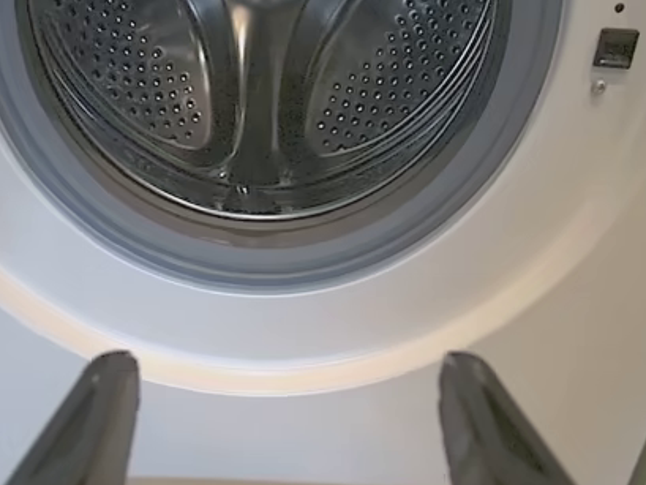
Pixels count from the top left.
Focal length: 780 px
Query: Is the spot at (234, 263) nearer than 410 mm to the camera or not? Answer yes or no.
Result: no
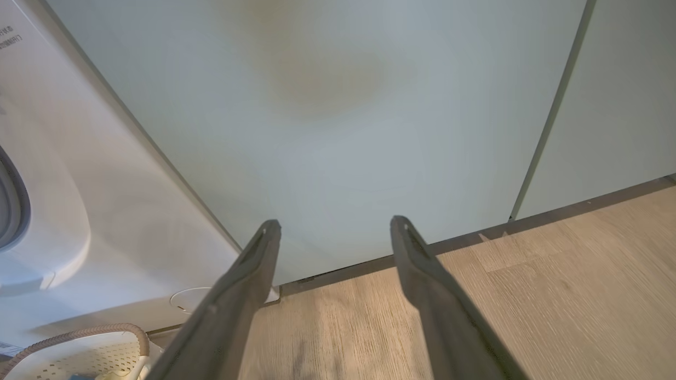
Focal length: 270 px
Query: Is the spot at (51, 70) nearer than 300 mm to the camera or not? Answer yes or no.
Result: yes
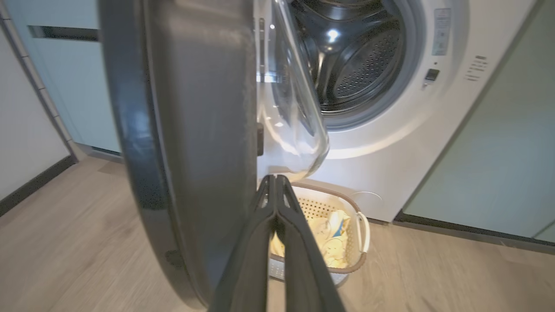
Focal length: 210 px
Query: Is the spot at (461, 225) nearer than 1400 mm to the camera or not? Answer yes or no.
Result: yes
